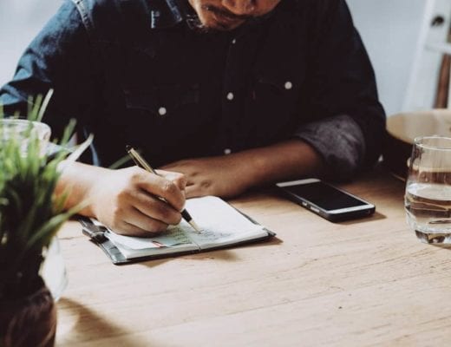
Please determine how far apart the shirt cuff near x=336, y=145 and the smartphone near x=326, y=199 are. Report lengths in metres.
0.175 m
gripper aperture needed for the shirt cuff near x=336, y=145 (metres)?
0.090 m
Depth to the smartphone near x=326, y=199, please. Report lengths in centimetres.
122.1 cm
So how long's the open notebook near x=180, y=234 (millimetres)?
199 mm
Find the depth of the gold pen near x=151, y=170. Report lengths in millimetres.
1139 mm
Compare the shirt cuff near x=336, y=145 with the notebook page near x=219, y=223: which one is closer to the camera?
The notebook page
